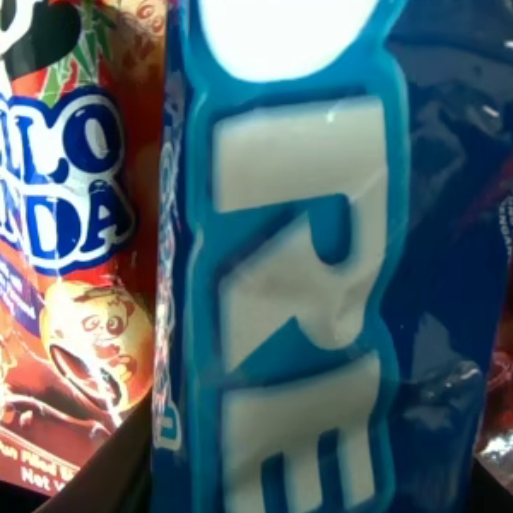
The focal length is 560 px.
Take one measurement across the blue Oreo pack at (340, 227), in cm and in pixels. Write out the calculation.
Real span ≈ 3.6 cm
Edge pixels: (163, 220), (510, 234)
Span in the image = √((510 − 163)² + (234 − 220)²) = 347 px
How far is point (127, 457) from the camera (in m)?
0.071
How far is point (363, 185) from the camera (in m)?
0.055
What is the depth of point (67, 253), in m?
0.085
